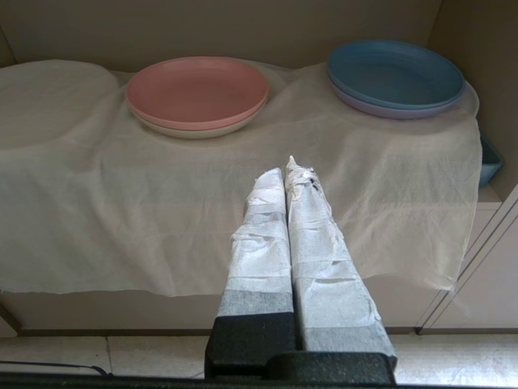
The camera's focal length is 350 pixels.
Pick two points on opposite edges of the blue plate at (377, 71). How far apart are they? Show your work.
Physical span ≈ 18.7 cm
Edges: (328, 62), (464, 88)
Span in pixels = √((464 − 328)² + (88 − 62)²) = 138 px
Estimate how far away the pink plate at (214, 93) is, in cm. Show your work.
Physical span ≈ 18.6 cm
Edges: (126, 93), (267, 93)
Span in pixels = 267 − 126 = 141 px
Distance from the camera = focal length × physical span ÷ span in pixels = 350 × 18.6 ÷ 141 = 46.2 cm
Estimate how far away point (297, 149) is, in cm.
43.4
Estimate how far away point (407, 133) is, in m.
0.43
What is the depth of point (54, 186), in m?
0.42
